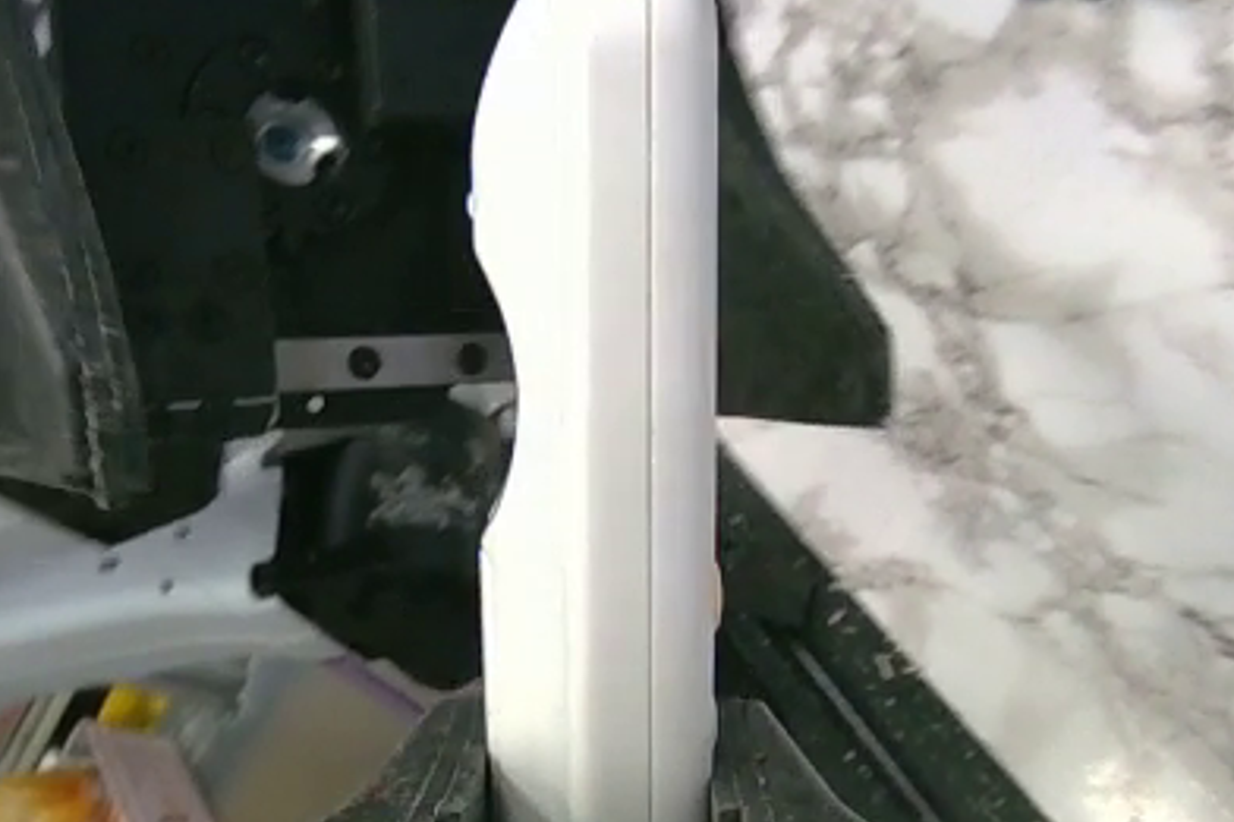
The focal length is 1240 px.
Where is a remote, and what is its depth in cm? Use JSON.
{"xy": [593, 152], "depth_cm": 10.2}
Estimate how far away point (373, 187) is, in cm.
21.5
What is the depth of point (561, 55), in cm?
10.1
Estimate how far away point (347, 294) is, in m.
0.217
